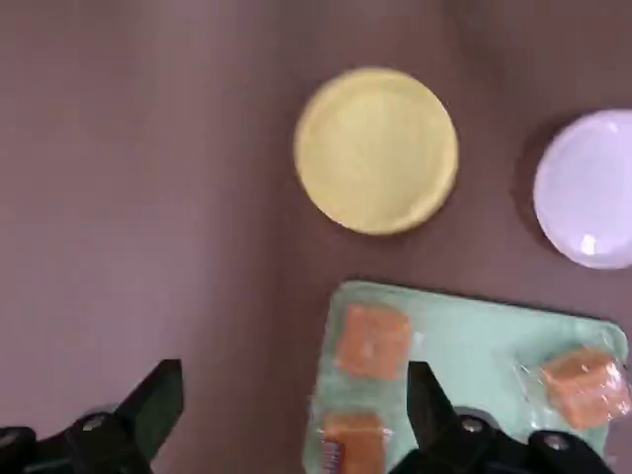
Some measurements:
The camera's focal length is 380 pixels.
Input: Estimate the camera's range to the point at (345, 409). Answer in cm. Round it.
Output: Estimated at 48 cm.
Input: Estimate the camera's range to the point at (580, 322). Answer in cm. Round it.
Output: Estimated at 48 cm.
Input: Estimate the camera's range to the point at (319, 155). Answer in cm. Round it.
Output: Estimated at 45 cm.
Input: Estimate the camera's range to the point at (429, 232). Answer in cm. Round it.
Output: Estimated at 47 cm.
